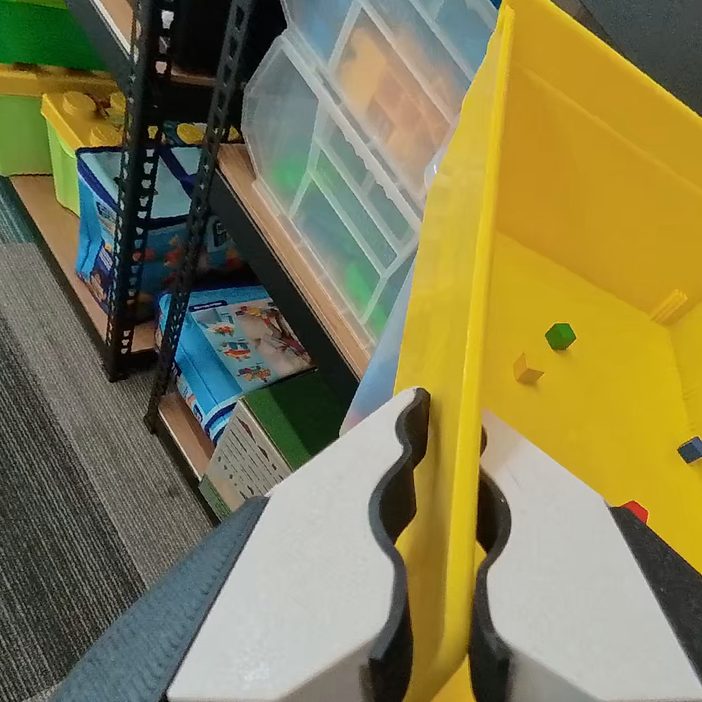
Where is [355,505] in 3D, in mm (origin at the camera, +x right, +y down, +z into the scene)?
(1, 27, 92)

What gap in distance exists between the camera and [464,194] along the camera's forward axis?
0.190 metres

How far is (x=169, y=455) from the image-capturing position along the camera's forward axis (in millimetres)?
1254

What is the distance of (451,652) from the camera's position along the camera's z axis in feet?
0.283

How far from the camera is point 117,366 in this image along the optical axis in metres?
1.279

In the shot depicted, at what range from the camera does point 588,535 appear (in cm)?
7.8

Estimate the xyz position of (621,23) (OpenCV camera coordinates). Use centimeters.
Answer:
(17.3, -20.1, 35.9)

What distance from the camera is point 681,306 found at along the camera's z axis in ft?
1.099

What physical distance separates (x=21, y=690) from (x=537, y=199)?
107.7 centimetres

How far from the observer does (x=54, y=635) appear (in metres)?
0.976

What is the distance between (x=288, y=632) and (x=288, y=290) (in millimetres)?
671

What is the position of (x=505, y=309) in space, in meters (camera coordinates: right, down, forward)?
(0.084, -0.021, 0.291)

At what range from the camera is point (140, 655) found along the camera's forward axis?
69mm

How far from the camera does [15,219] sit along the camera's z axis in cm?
148.4
